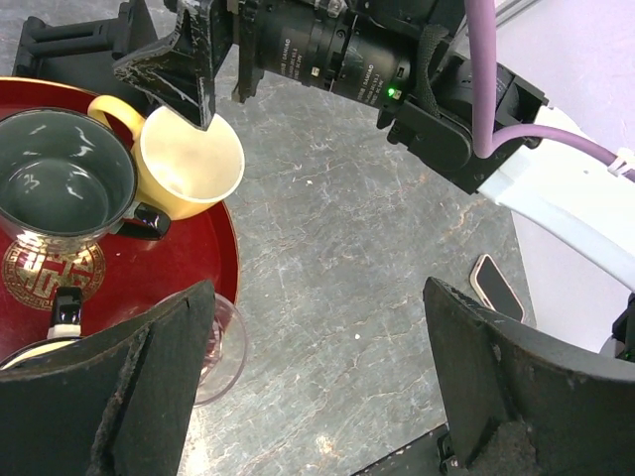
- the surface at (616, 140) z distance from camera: 26.9 in
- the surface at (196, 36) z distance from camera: 8.4 in
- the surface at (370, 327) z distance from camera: 19.9 in
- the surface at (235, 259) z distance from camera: 15.2 in
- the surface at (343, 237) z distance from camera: 20.1 in
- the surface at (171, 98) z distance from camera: 11.1 in
